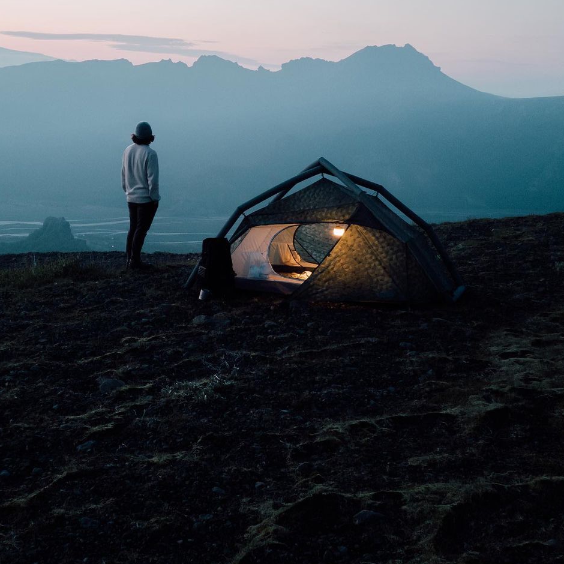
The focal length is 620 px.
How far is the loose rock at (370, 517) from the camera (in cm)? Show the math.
Edges: (353, 518), (383, 516)
Actual span ≈ 18.2 cm
Span in pixels = √((383 − 353)² + (518 − 516)²) = 30 px
Distance from the camera = focal length × actual span / span in pixels = 620 × 18.2 / 30 = 376.1 cm
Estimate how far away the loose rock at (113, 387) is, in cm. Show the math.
Edges: (98, 385), (124, 385)
Actual span ≈ 26.5 cm
Span in pixels = 124 − 98 = 26 px
Distance from the camera = focal length × actual span / span in pixels = 620 × 26.5 / 26 = 631.9 cm
